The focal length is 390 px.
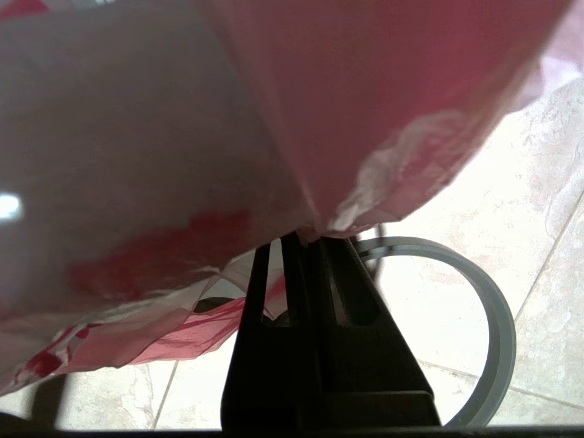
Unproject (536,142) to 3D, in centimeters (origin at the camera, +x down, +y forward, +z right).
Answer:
(-6.8, 35.8, 21.5)

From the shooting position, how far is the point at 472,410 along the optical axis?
1.348 feet

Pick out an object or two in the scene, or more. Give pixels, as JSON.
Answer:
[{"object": "new bag", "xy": [131, 182]}]

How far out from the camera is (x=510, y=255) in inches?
15.08

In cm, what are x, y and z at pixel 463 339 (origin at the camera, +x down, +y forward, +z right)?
(12.0, 39.8, 16.9)

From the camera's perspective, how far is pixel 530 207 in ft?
1.225

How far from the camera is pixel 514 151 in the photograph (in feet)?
1.170

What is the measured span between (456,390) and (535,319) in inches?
4.21

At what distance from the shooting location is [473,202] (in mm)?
363

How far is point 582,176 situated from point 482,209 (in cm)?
9.8

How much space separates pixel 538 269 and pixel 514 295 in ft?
0.107

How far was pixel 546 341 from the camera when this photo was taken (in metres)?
0.416

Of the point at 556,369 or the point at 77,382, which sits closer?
the point at 77,382

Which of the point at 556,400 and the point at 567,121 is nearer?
the point at 567,121

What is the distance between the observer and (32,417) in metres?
0.343

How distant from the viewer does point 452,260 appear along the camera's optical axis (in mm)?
374

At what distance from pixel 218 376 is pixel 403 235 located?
216mm
